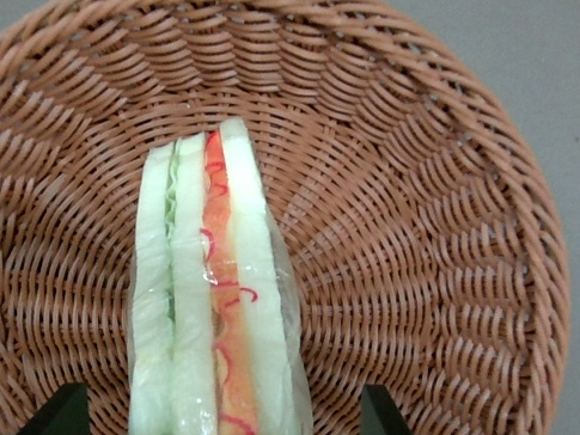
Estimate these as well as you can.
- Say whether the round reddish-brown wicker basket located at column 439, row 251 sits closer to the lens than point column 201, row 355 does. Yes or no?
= No
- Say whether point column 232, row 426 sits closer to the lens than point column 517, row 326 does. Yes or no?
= Yes
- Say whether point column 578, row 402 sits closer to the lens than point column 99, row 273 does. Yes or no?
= No
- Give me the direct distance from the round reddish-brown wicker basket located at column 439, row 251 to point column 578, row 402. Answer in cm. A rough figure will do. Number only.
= 13
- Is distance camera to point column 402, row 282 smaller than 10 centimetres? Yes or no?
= No
